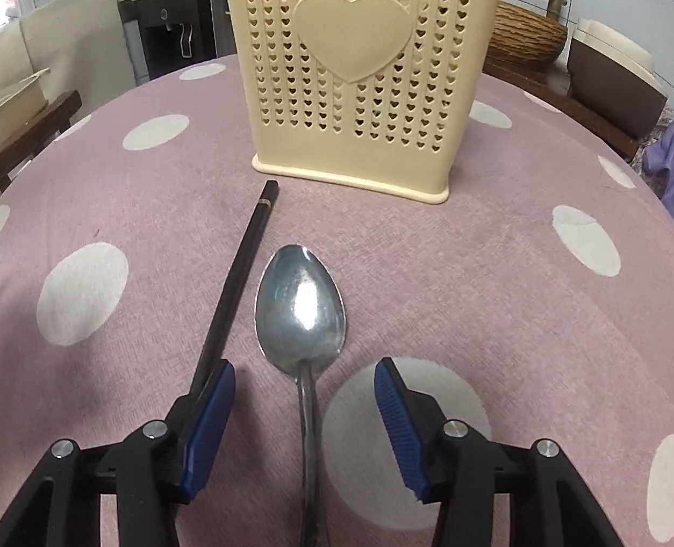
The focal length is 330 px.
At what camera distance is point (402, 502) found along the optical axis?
0.098 m

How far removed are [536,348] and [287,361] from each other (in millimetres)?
120

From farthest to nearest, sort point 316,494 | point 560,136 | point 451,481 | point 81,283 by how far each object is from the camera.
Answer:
1. point 560,136
2. point 81,283
3. point 316,494
4. point 451,481

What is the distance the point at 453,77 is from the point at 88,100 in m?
1.035

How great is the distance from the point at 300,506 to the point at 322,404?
0.041m

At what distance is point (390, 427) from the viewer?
0.098 metres

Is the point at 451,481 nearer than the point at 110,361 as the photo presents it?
Yes

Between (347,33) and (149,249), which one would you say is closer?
(347,33)

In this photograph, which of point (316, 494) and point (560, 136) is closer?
point (316, 494)

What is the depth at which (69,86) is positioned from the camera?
0.586m

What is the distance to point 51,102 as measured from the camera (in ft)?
1.848

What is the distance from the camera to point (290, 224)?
0.602ft

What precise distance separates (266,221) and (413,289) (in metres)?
0.089

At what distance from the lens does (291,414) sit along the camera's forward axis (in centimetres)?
11.8

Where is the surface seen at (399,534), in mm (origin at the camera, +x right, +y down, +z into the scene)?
(25, 93, 90)

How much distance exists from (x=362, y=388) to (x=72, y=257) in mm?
190

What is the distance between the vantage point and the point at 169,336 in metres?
0.135

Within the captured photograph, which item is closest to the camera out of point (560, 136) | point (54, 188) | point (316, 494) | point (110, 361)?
point (316, 494)

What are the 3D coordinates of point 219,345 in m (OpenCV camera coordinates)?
(-0.050, 0.031, 0.134)

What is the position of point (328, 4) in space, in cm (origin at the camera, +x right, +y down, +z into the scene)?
(0.0, -12.8, 11.9)

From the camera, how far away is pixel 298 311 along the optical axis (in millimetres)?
131

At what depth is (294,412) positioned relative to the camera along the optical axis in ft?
0.390

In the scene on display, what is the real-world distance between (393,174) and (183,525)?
21.0 cm
